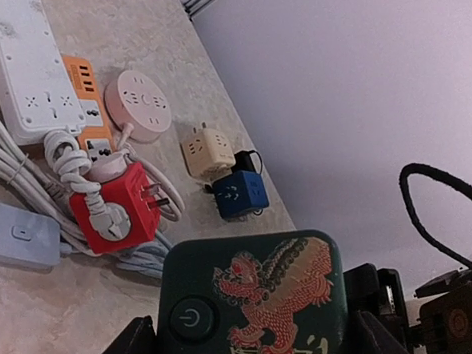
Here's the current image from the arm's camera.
Input: Numbering the items starting from the image's left edge, which gets number 1, the white power strip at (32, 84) or the blue cube at (239, 192)? Answer in JSON.
Output: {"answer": "the white power strip"}
Input: Reading the picture as a north-up map, is the blue cube at (239, 192) further south than the white power strip? Answer in JSON.
Output: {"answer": "yes"}
Input: From the viewpoint of someone looking back toward the camera, is the white power strip left of the blue cube at (239, 192)? Answer in JSON.
Output: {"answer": "no"}
Input: If you ran a tape measure from the lens to each object, which of the blue cube at (239, 192) or the white power strip would give the larger reading? Answer in JSON.
Output: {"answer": "the blue cube"}
